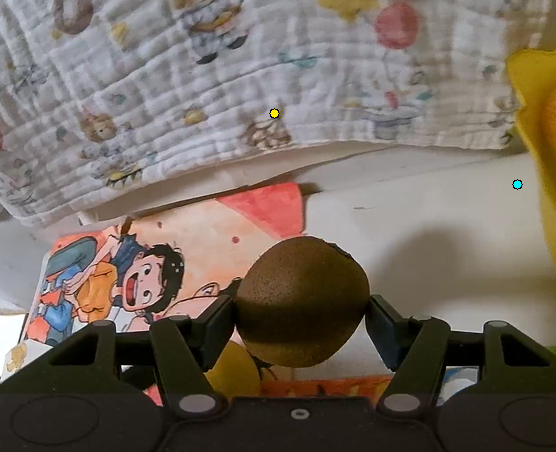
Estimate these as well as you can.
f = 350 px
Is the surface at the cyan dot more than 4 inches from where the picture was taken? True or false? True.
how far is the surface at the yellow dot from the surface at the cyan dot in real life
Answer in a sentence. Measured in 3D, the distance from the surface at the cyan dot to the surface at the yellow dot is 7.1 inches.
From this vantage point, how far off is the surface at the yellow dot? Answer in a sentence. Looking through the camera, the surface at the yellow dot is about 8.1 inches away.
